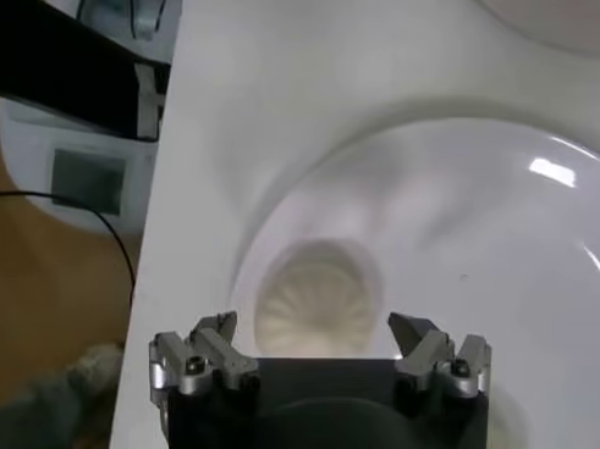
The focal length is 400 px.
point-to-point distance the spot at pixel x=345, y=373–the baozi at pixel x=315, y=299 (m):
0.09
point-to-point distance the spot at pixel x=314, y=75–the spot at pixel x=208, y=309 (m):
0.20
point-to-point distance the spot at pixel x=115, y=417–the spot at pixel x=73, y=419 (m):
0.71
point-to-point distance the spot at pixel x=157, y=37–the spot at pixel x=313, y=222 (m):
0.78
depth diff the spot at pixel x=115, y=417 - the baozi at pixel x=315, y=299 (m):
0.06
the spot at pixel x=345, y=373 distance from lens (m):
0.16
